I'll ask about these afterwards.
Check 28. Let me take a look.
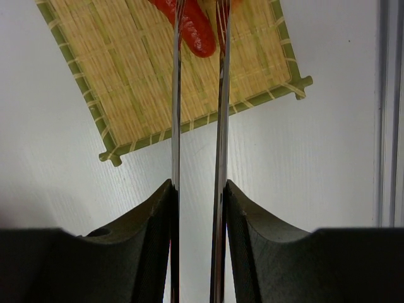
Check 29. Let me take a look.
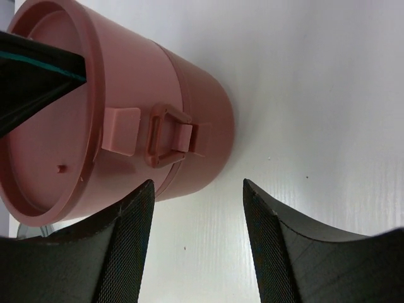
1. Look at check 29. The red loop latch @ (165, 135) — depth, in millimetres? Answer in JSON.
{"result_mm": 152}
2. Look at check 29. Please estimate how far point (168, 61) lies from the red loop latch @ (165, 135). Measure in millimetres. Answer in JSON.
{"result_mm": 54}
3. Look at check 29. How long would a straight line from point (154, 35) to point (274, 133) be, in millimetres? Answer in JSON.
{"result_mm": 211}
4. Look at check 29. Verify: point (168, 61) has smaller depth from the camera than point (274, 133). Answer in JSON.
{"result": true}
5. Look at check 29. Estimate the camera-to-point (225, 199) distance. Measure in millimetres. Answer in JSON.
{"result_mm": 260}
